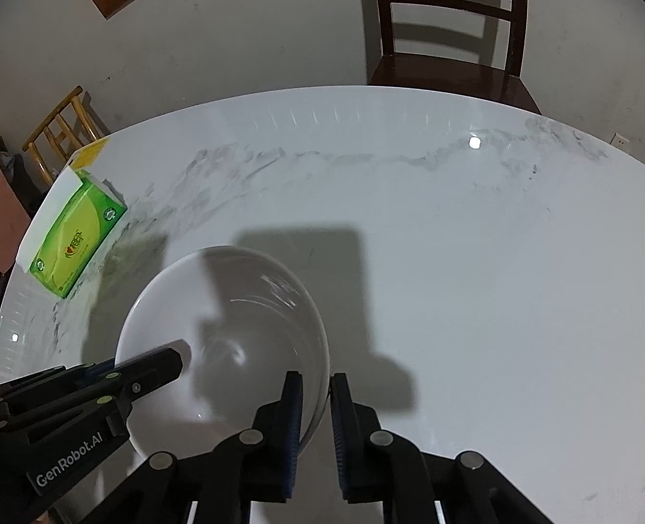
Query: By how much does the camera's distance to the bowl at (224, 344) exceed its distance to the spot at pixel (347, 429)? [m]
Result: 0.084m
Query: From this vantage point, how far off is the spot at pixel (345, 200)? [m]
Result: 0.214m
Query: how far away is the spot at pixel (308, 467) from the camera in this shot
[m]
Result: 0.137m
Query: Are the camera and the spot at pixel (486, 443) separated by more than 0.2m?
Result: No
